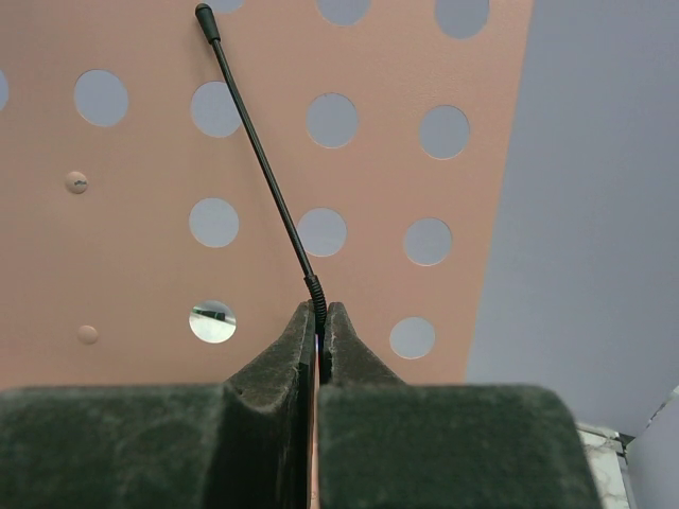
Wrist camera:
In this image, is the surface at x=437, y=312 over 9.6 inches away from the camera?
no
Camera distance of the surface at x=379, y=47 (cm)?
Approximately 14.9 centimeters.
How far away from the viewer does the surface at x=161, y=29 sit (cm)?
The depth is 14.5 centimeters.
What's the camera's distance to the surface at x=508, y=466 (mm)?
Estimated at 30 millimeters.
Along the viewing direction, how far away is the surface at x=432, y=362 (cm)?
I'd say 17.9 centimeters.
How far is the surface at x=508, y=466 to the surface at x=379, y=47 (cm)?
Looks like 15.0 centimeters.
